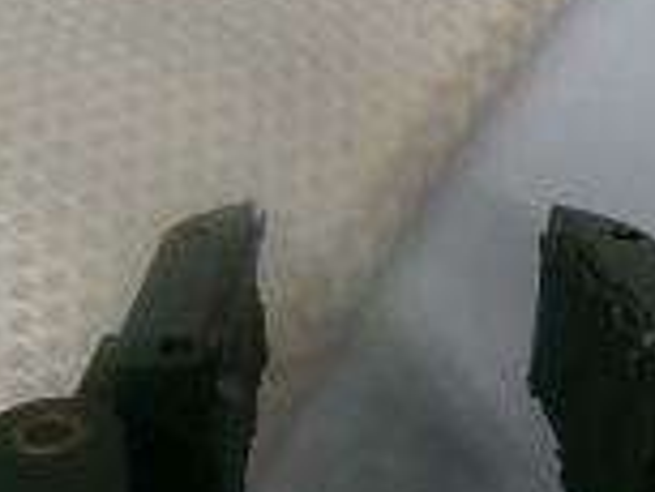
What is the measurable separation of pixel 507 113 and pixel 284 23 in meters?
0.037

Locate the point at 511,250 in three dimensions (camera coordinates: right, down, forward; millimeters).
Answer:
(27, 1, 136)

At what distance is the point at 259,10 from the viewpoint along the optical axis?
5.79 inches

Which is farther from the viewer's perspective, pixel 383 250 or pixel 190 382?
pixel 383 250

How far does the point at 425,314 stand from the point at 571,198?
0.029m

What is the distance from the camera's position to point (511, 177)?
14.1cm

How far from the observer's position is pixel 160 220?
126 mm

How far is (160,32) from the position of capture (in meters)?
0.145

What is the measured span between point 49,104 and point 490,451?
0.266 feet

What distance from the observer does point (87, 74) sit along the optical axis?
0.465 feet

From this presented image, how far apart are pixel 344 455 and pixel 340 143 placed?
0.045m

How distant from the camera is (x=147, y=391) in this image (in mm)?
72

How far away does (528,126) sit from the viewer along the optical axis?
14.4 centimetres

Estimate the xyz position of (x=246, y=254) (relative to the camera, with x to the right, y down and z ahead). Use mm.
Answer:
(-8, 1, 92)

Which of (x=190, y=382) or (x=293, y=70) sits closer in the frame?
(x=190, y=382)

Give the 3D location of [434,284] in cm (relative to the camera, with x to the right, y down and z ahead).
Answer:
(1.5, 0.6, 13.4)

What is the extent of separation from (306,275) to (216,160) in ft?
0.075

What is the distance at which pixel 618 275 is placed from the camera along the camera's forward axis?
0.281ft

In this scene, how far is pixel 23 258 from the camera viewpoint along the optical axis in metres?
0.126
